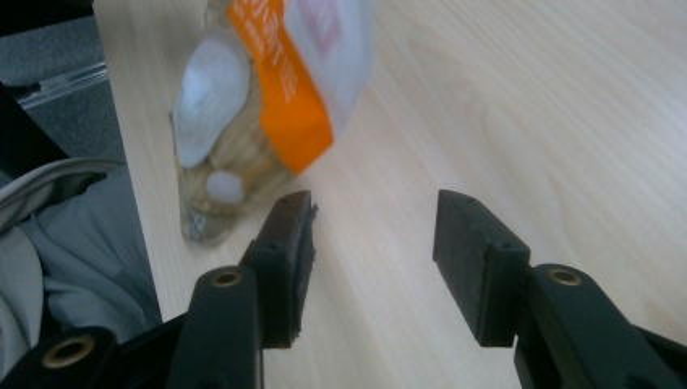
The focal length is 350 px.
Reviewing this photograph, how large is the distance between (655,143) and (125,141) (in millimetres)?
383

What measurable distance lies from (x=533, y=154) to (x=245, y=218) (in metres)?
0.201

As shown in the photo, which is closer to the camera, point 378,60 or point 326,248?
point 326,248

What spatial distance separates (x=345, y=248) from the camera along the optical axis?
22.0cm

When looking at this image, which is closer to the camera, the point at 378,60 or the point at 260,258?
the point at 260,258

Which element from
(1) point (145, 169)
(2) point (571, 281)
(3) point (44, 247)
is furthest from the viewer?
(3) point (44, 247)

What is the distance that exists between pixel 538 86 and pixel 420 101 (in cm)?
9.1

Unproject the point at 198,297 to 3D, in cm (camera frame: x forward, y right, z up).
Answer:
(6.3, -2.6, -1.8)

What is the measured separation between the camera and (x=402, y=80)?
0.915ft

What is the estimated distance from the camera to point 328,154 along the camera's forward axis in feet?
0.828

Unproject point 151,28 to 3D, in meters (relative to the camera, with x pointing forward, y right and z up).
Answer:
(0.325, -0.178, 0.154)

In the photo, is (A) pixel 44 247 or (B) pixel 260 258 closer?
(B) pixel 260 258

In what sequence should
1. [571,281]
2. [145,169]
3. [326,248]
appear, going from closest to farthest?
[571,281], [326,248], [145,169]

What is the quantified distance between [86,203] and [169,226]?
13.8 cm

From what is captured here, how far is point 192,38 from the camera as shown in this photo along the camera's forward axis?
31.5 centimetres

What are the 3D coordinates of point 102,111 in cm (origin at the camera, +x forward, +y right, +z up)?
(107.5, -73.8, 25.6)

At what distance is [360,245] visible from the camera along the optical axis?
0.724 ft

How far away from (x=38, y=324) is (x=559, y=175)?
36.1 centimetres

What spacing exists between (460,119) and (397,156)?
5.7 cm

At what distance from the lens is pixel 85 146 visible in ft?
3.330

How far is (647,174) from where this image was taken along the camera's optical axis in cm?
22.9

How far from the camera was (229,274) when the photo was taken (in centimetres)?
6.9

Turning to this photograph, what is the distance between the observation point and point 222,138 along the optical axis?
0.586 ft
